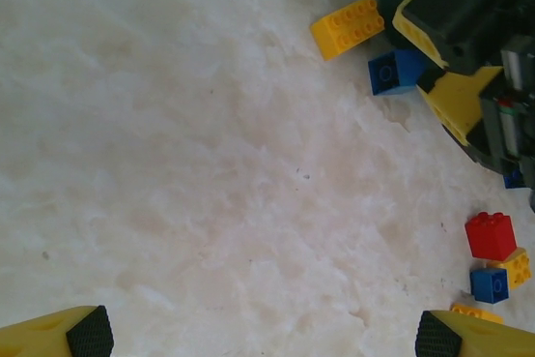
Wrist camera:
1. Seen from the wrist camera, is moving the yellow brick at (356, 22) toward the small blue brick at (490, 282) a move to the right or to the left?
right
2. Moving the yellow brick at (356, 22) toward the small blue brick at (490, 282): up or down, as seen in the picture?
down
3. Is the small blue brick at (490, 282) less than 2.6 cm wide? Reply YES or NO.
NO.
4. Is the yellow brick at (356, 22) too wide to grasp if the fingers open to 2 cm? Reply YES or NO.
YES.
